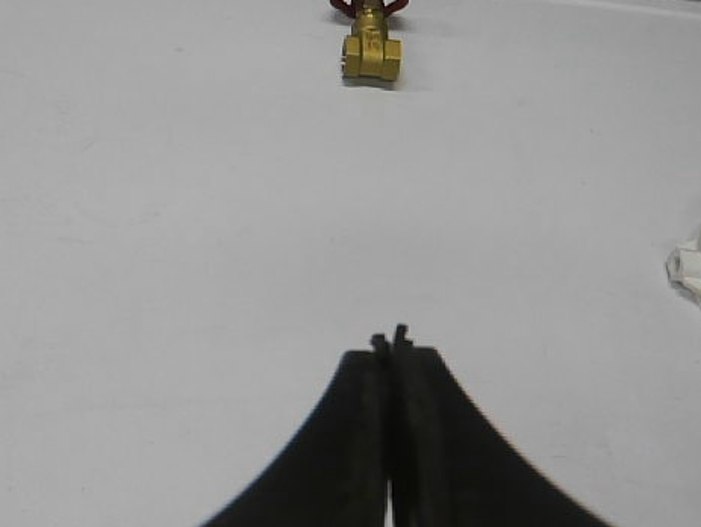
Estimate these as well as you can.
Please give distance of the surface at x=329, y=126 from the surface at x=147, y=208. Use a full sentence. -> A string stretched from the surface at x=329, y=126 to the surface at x=147, y=208 would measure 11.7 centimetres.
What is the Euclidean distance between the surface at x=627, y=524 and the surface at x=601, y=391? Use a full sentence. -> Going straight from the surface at x=627, y=524 to the surface at x=601, y=391 covers 6.2 centimetres.
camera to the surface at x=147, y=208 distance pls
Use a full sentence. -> The camera is separated from the surface at x=147, y=208 by 38.5 centimetres.
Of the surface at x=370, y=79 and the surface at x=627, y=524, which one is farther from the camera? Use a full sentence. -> Of the pair the surface at x=627, y=524 and the surface at x=370, y=79, the one farther out is the surface at x=370, y=79.
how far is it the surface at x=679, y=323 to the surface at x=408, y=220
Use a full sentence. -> The direct distance between the surface at x=679, y=323 and the surface at x=408, y=220 works out to 15.2 centimetres.
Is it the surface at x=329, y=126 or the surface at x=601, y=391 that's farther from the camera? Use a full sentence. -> Of the surface at x=329, y=126 and the surface at x=601, y=391, the more distant from the viewpoint is the surface at x=329, y=126.
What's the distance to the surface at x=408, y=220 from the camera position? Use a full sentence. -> The camera is separated from the surface at x=408, y=220 by 40.2 centimetres.
